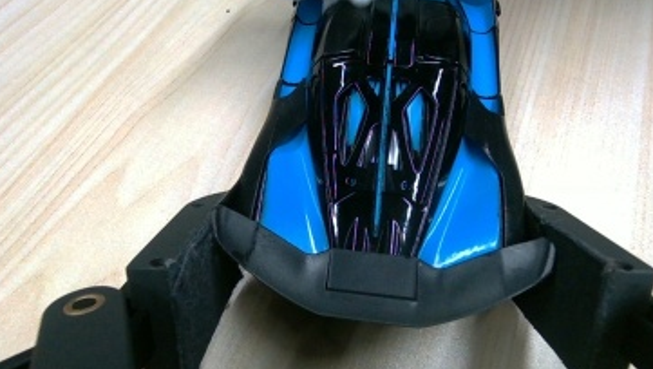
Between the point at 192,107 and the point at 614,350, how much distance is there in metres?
0.135

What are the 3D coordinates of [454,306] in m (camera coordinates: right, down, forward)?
(0.021, 0.020, 0.064)

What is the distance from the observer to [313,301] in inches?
2.55

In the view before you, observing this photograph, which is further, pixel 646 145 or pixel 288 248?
pixel 646 145

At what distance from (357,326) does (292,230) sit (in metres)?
0.041

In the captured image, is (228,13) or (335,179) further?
(228,13)

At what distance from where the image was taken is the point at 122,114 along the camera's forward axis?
0.468 feet

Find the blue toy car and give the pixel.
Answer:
(384, 145)

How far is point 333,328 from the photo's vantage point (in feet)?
0.329

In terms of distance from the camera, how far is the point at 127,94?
0.147 metres

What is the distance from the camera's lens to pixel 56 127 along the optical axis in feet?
0.466

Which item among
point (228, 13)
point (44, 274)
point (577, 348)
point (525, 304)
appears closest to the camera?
point (577, 348)

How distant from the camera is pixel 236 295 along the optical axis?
10.6 cm

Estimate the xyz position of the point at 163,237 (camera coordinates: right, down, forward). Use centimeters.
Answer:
(-2.9, 1.0, 7.1)

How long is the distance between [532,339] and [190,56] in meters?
0.149

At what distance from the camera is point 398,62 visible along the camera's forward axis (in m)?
0.086

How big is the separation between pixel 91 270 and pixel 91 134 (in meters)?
0.052

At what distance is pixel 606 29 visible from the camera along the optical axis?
144mm
